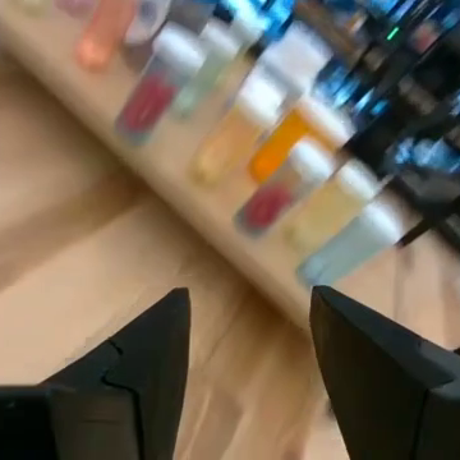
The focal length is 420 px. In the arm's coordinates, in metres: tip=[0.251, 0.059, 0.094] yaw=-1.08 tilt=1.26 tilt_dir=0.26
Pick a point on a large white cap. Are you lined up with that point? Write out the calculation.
Large white cap: at (178, 49)
Spot straight below the gripper: (88, 436)
Offset right in the picture ≈ -0.031 m, ignoring height (the point only appears right of the landing spot because of the viewpoint)
Offset up in the picture ≈ 0.161 m
Picture right, in the arm's axes = (cos(yaw), sin(yaw)) = (cos(-1.08), sin(-1.08)) = (0.471, -0.882)
Picture up, in the arm's axes = (-sin(yaw), cos(yaw)) = (0.882, 0.471)
Move = offset right · picture right + offset up · picture up = -0.031 · (0.471, -0.882) + 0.161 · (0.882, 0.471) = (0.127, 0.103) m
Goal = tip + move = (0.251, 0.059) + (0.127, 0.103) = (0.378, 0.162) m
Distance to move = √(0.127² + 0.103²) = 0.164 m
Lined up (within 0.02 m)? 0.164 ≥ 0.02, so no
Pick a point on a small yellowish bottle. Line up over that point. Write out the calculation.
Small yellowish bottle: at (249, 120)
Spot straight below the gripper: (88, 436)
Offset right in the picture ≈ 0.022 m
Offset up in the picture ≈ 0.149 m
Picture right, in the arm's axes = (cos(yaw), sin(yaw)) = (cos(-1.08), sin(-1.08)) = (0.471, -0.882)
Picture up, in the arm's axes = (-sin(yaw), cos(yaw)) = (0.882, 0.471)
Move = offset right · picture right + offset up · picture up = 0.022 · (0.471, -0.882) + 0.149 · (0.882, 0.471) = (0.142, 0.051) m
Goal = tip + move = (0.251, 0.059) + (0.142, 0.051) = (0.393, 0.110) m
Distance to move = √(0.142² + 0.051²) = 0.151 m
Lined up already (within 0.02 m)? 0.151 ≥ 0.02, so no
